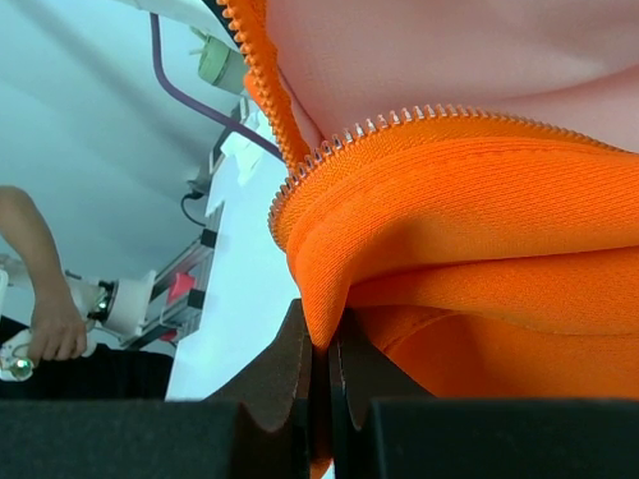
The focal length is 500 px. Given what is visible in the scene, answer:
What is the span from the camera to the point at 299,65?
5.48 inches

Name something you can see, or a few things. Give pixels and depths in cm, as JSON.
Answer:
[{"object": "jacket", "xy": [527, 221], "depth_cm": 10.3}]

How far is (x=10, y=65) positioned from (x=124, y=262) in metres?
0.79

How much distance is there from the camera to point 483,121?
4.05 inches

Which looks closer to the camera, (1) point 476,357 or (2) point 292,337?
(2) point 292,337

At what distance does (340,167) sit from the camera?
103mm

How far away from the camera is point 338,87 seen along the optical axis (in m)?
0.14

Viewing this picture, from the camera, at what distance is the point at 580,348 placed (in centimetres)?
14.9

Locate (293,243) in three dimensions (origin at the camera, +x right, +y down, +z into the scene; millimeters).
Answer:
(-6, 1, 109)

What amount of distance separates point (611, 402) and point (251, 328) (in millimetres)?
592

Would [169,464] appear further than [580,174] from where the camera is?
No

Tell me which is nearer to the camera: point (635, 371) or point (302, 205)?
point (302, 205)

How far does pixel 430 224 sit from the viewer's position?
0.346ft

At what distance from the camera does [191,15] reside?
1.350ft

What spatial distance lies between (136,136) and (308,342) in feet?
3.93

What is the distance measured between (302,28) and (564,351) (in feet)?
0.40

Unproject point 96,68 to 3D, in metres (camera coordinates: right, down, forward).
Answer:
(-0.450, -0.346, 1.020)

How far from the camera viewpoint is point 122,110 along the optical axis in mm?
1122
